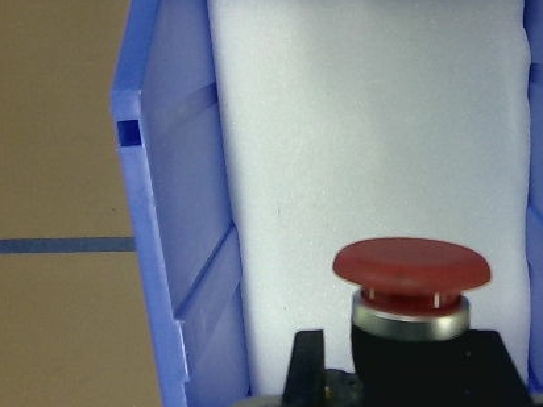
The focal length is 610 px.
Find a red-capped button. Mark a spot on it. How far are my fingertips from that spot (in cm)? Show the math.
Where the fingertips would meet: at (405, 365), depth ≈ 16.0 cm
Red-capped button: at (402, 274), depth ≈ 14.9 cm
Forward = object depth − fingertip depth = 14.9 − 16.0 = -1.1 cm
Right of the fingertips ≈ -0.2 cm
Down from the fingertips ≈ -2.6 cm
Total distance = √(forward² + right² + down²) = √((-1.1)² + (-0.2)² + (-2.6)²) = 2.8 cm
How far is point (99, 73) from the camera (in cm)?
36.5
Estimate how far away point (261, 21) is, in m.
0.329
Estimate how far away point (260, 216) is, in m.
0.353
